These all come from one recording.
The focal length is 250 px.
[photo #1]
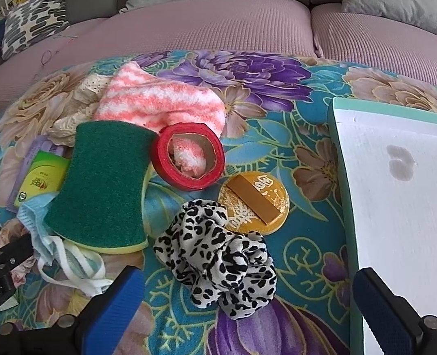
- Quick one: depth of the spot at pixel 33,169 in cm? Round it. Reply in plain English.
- About 20 centimetres.
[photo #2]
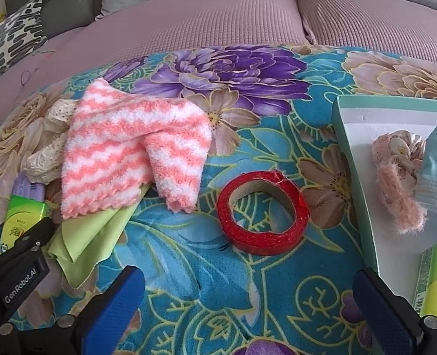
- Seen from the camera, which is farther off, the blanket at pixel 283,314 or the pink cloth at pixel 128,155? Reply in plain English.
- The pink cloth, it's more distant.
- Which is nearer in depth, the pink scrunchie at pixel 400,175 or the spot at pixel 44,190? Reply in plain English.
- The pink scrunchie at pixel 400,175 is the nearer one.
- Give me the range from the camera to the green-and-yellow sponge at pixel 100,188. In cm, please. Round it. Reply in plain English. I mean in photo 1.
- Somewhere near 16 centimetres.
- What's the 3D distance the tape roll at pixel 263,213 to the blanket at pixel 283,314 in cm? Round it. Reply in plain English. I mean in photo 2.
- They're about 7 centimetres apart.
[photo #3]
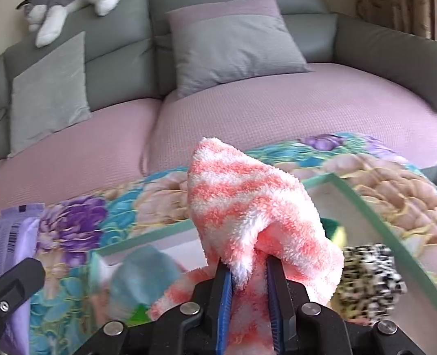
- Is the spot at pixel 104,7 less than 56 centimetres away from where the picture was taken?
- Nope
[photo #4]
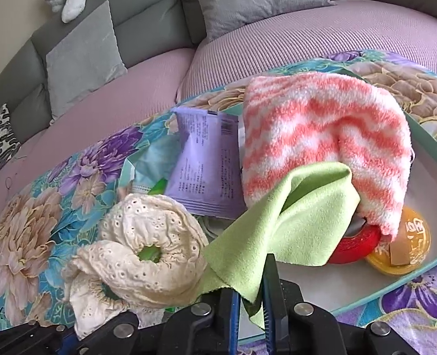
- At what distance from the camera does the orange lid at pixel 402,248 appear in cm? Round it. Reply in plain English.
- Somewhere near 12 centimetres.
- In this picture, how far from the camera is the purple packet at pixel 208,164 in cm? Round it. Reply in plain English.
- I'd estimate 19 centimetres.
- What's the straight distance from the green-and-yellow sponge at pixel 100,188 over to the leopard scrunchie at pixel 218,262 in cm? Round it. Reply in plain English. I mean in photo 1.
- 10 centimetres
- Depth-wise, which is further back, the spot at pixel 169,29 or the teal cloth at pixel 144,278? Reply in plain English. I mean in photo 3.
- Probably the spot at pixel 169,29.
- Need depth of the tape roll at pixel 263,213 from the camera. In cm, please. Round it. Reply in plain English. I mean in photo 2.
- Its depth is about 16 centimetres.
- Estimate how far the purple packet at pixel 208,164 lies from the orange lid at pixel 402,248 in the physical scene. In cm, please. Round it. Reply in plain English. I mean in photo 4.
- Roughly 15 centimetres in a straight line.
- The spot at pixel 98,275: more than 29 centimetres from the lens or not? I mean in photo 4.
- Nope
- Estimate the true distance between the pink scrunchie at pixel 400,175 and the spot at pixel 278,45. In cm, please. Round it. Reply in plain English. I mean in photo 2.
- About 25 centimetres apart.
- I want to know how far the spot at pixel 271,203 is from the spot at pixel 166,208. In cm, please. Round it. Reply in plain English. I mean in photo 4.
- My estimate is 8 centimetres.
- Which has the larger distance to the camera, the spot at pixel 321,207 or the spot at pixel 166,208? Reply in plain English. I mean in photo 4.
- The farther one is the spot at pixel 166,208.
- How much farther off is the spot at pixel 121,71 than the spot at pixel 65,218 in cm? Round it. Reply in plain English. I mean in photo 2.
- About 16 centimetres further away.
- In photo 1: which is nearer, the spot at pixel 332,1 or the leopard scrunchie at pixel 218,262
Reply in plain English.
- The leopard scrunchie at pixel 218,262, I think.
